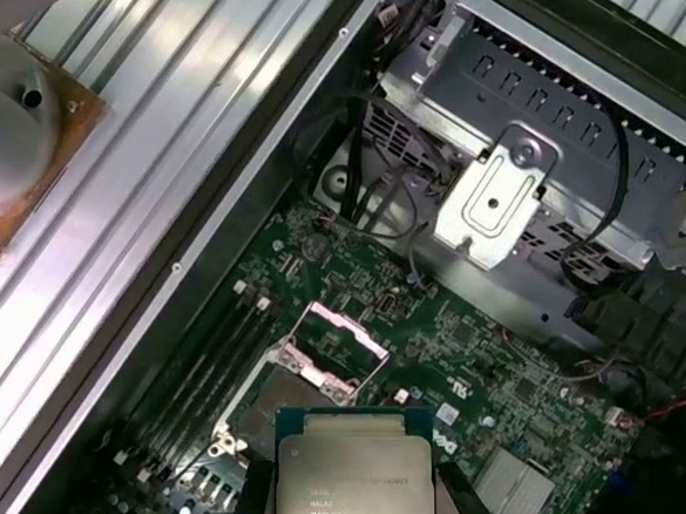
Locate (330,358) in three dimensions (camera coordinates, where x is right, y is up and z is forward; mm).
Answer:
(-9, -73, 395)

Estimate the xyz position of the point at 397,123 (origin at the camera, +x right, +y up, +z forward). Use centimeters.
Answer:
(3.5, 8.7, 35.5)

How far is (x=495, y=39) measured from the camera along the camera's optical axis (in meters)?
0.339

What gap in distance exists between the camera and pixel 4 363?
1.337 feet

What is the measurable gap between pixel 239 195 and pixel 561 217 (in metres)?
0.196

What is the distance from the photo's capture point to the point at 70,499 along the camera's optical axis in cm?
37.3

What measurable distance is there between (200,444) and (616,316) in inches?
11.30

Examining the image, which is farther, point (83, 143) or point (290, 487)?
point (83, 143)

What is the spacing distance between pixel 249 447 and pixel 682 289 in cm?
29.5

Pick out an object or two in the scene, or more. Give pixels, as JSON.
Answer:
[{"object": "cover", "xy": [348, 327]}]

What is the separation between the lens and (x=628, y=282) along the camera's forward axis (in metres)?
0.332

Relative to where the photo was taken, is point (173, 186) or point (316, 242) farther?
point (173, 186)

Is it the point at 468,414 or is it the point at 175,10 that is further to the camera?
the point at 175,10

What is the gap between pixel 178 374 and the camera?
38.8 cm

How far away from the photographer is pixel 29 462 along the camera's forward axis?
237 mm

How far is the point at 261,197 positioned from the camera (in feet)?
1.144

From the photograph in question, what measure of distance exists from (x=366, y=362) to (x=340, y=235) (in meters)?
0.094

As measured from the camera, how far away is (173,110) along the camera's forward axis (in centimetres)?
43.3
